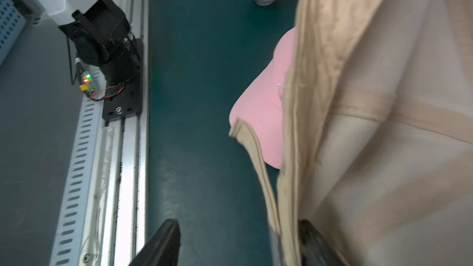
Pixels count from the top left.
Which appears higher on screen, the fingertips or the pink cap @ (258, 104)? the pink cap @ (258, 104)
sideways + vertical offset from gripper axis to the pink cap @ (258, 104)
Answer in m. right: 0.048 and down: 0.067
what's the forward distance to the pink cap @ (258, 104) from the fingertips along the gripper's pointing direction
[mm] 287
